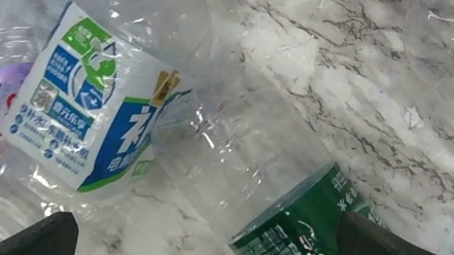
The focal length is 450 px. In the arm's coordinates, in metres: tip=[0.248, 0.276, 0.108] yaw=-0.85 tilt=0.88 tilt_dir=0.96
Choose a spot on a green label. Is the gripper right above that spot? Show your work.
Green label: at (285, 247)
Where the gripper would land: (256, 193)
Gap right in the image ~ 0.024 m
Gap up in the image ~ -0.014 m
Image right, in the arm's axes = (cos(yaw), sin(yaw)) = (cos(-0.85), sin(-0.85)) = (0.660, -0.751)
Image up, in the arm's axes = (-sin(yaw), cos(yaw)) = (0.751, 0.660)
Move = gap right * image right + gap up * image up = 0.024 * (0.660, -0.751) + (-0.014) * (0.751, 0.660) = (0.005, -0.027) m
Target = tip + move = (0.248, 0.276) + (0.005, -0.027) = (0.253, 0.249) m
Distance to move = sqrt(0.005**2 + (-0.027)**2) = 0.027 m
Lined up (within 0.02 m)? 0.027 >= 0.02, so no
